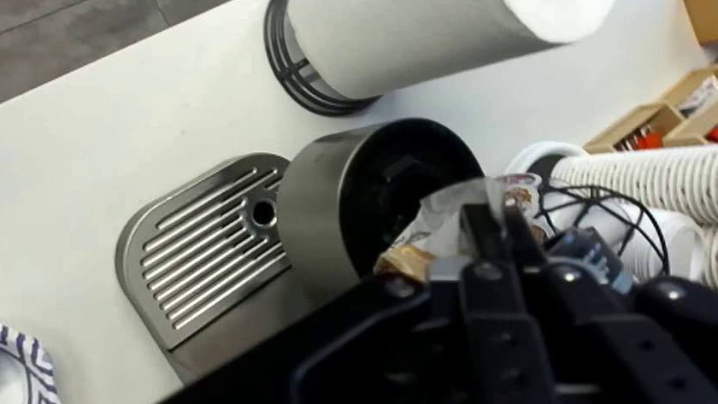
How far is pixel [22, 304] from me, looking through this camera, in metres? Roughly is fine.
0.54 m
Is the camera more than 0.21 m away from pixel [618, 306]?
Nope
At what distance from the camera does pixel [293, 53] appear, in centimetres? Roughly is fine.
65 cm
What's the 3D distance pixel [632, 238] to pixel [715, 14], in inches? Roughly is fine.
27 in
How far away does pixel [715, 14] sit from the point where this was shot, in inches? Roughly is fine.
42 in
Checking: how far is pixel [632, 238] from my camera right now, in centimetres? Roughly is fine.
61 cm
